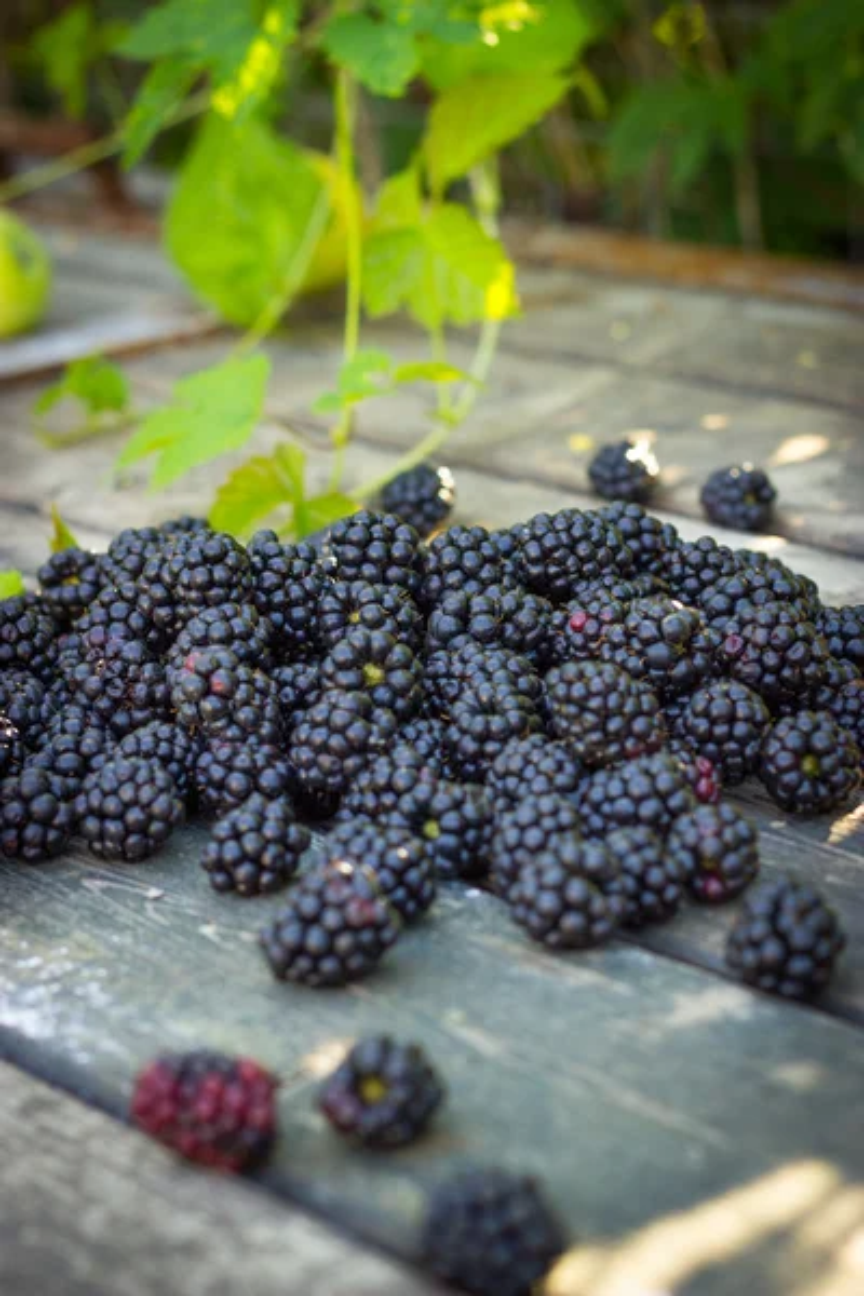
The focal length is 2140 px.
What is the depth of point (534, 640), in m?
0.417
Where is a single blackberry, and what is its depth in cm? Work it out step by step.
Pixel: (208, 1109)
Edge pixels: (135, 1085), (275, 1130)
Apparent span = √((275 - 135)² + (1130 - 1085)²) = 147 px
Real span ≈ 2.3 cm
Distance from the camera = focal length · real span / apparent span = 2140 · 2.3 / 147 = 33.5 cm
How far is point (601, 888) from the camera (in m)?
0.373
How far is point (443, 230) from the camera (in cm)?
54.8
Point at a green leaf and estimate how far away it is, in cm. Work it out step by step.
Pixel: (243, 217)
Edge pixels: (236, 322), (251, 119)
Apparent span = √((251 - 236)² + (322 - 119)²) = 204 px
Real span ≈ 6.1 cm
Distance from the camera = focal length · real span / apparent span = 2140 · 6.1 / 204 = 64.0 cm
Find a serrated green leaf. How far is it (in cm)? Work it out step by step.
Pixel: (201, 420)
Edge pixels: (119, 467), (268, 366)
Apparent span = √((268 - 119)² + (467 - 366)²) = 180 px
Real span ≈ 4.2 cm
Distance from the camera = focal length · real span / apparent span = 2140 · 4.2 / 180 = 49.9 cm
